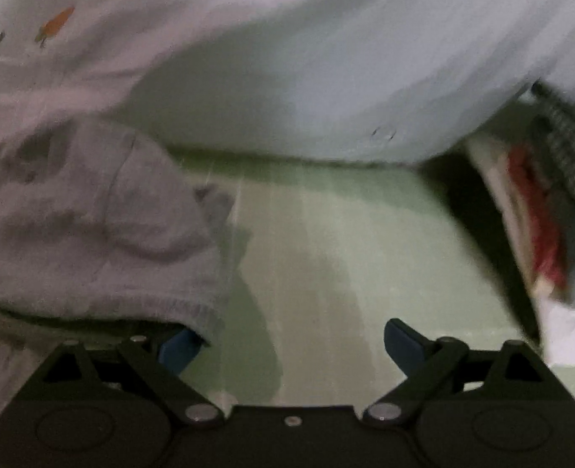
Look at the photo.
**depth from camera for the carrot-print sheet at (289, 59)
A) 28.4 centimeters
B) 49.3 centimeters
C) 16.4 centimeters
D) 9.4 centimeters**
A

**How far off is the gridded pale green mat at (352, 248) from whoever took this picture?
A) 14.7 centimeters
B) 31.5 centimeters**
B

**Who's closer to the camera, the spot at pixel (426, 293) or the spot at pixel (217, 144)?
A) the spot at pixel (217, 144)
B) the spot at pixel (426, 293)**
B

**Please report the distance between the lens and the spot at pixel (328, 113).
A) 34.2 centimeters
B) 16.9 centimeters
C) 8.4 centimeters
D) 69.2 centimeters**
A

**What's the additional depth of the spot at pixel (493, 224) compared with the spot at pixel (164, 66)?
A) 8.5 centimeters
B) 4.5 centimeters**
A

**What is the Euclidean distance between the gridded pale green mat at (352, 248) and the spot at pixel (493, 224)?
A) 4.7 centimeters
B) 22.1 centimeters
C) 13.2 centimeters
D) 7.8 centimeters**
B

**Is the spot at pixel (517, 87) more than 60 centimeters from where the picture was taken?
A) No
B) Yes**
A

